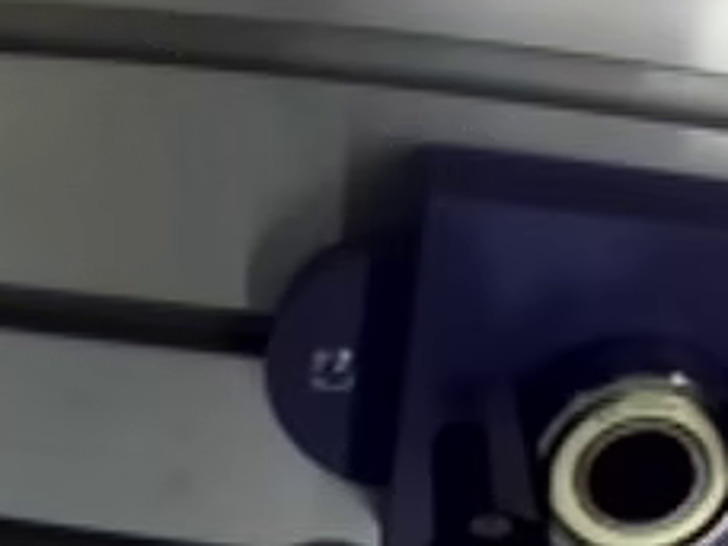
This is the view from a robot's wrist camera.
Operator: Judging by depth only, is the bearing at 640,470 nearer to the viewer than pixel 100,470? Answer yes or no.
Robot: yes
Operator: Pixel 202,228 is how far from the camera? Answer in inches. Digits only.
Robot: 7.9
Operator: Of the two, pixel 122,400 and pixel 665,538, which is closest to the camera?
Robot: pixel 665,538
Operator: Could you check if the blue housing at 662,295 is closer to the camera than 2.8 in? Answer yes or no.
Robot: no
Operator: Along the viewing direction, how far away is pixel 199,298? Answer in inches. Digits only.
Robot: 8.1
